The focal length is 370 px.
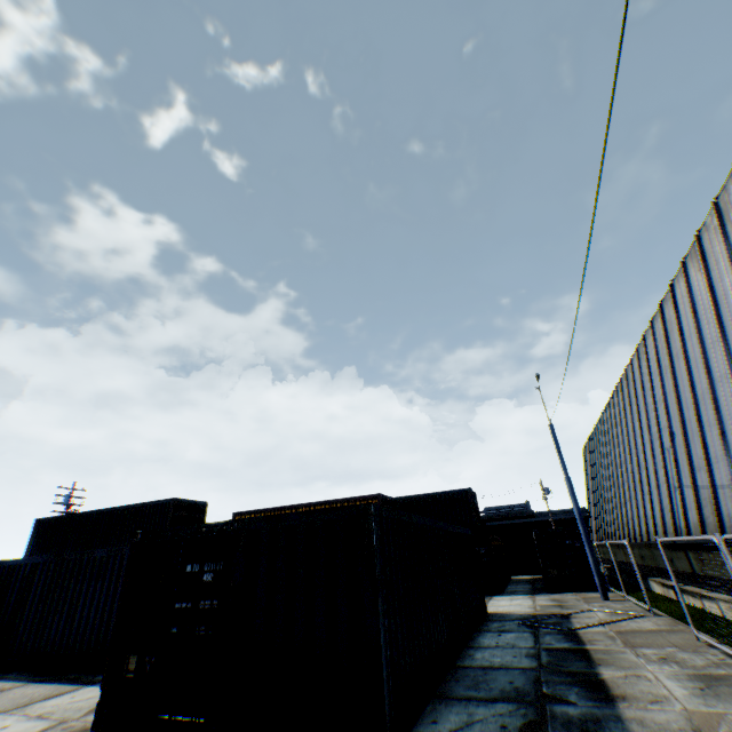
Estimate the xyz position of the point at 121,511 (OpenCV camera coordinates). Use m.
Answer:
(-14.80, 8.84, 22.19)

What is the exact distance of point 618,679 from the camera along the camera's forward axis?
6.57 m

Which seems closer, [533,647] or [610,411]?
[533,647]

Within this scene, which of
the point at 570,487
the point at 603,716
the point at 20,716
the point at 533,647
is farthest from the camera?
the point at 570,487

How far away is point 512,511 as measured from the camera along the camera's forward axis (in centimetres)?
6172

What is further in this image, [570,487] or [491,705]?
[570,487]

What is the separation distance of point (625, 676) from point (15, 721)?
11.2 m

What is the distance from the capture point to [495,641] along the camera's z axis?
996cm

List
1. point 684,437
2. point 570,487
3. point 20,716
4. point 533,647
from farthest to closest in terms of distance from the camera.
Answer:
point 570,487 > point 684,437 > point 533,647 > point 20,716

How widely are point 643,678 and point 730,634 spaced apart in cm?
469

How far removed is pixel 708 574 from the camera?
12969mm

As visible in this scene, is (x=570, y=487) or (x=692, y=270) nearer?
(x=692, y=270)

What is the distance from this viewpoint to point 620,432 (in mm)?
23453

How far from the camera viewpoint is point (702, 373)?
41.1 ft

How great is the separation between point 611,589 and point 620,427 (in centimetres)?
978

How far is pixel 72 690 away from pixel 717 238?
2118cm

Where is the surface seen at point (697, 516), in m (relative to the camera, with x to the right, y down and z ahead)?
(11.69, 5.31, 12.92)

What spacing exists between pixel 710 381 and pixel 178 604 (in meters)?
16.0

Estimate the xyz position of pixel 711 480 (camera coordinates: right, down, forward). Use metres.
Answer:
(11.37, 3.78, 12.03)

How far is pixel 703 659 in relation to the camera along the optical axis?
731 cm

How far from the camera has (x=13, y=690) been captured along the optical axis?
343 inches

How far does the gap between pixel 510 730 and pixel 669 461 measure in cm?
1531

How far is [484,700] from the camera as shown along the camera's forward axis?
6.11 meters
